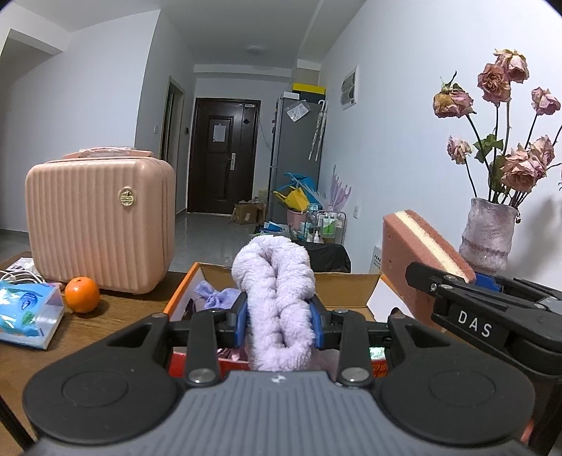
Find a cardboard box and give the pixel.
351,286
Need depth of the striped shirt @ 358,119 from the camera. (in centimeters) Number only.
Not in this picture
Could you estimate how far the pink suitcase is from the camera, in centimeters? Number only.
35.6
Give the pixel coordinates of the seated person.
Not in this picture
